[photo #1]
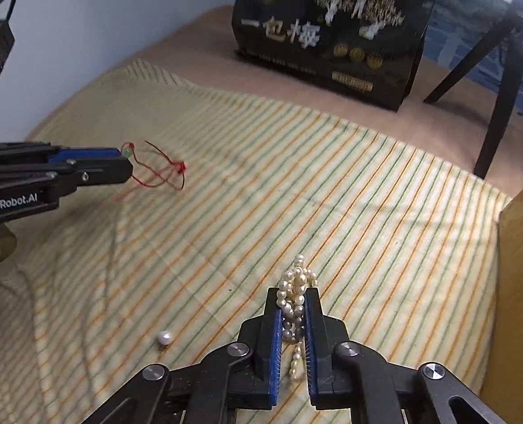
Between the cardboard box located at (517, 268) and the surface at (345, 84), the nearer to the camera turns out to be the cardboard box located at (517, 268).
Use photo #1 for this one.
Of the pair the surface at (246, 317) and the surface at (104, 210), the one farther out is the surface at (104, 210).
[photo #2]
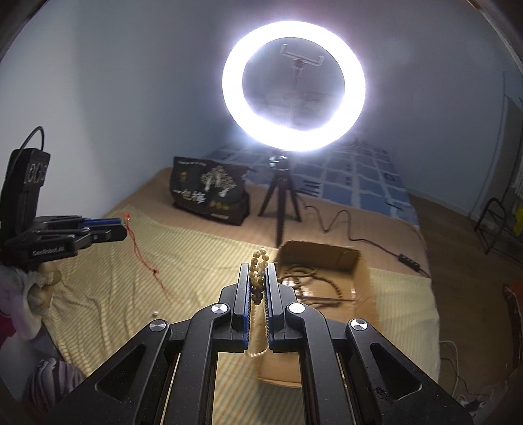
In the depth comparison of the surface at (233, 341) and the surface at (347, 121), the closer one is the surface at (233, 341).
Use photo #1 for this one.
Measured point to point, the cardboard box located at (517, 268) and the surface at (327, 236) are 136 millimeters apart.
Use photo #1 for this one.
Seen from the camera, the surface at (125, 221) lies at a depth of 203 millimeters.
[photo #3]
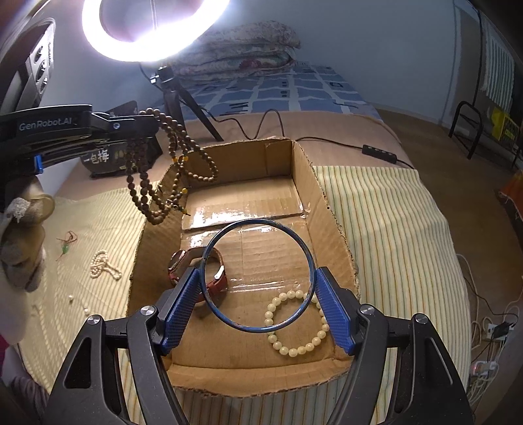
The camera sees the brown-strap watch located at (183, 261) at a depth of 195 millimeters.
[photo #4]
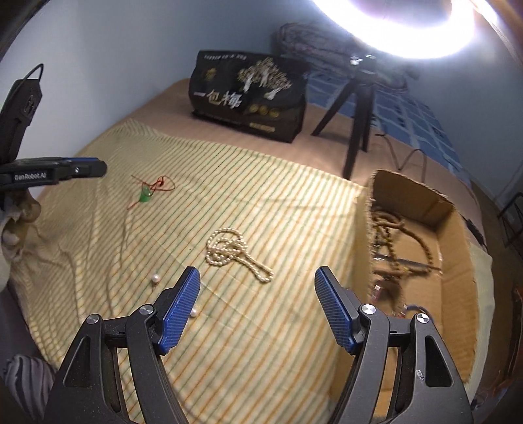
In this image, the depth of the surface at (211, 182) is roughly 274 millimeters.
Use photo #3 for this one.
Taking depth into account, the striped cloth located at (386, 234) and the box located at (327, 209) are 101 millimeters apart.
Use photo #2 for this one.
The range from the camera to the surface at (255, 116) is 350 millimeters.
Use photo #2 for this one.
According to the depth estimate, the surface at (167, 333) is 60 millimeters from the camera.
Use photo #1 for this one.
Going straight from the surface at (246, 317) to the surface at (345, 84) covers 258 millimeters.
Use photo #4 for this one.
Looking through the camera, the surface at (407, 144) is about 418 millimeters away.
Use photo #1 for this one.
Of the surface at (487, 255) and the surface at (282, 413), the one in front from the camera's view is the surface at (282, 413).
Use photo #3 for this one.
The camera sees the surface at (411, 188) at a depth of 247 millimeters.
